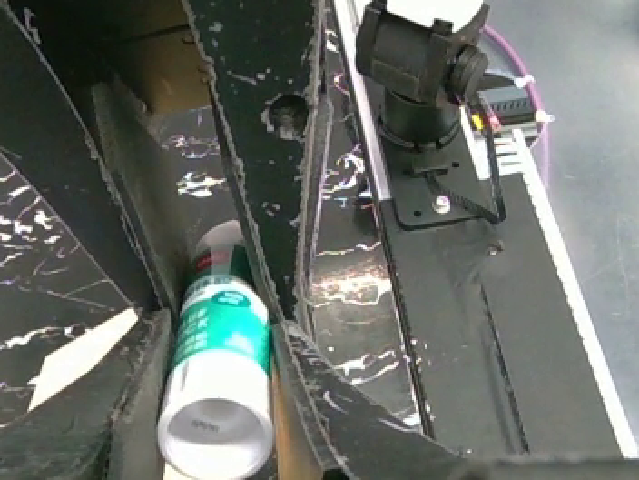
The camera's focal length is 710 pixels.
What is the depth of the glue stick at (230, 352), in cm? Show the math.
Real span ≈ 1.7 cm
Opposite edges: (175, 352), (269, 352)
Span in pixels = 269 - 175 = 94 px
Depth = focal length · real span / span in pixels = 710 · 1.7 / 94 = 12.8 cm
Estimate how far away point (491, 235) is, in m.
0.553
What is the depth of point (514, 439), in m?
0.481
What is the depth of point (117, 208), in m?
0.136
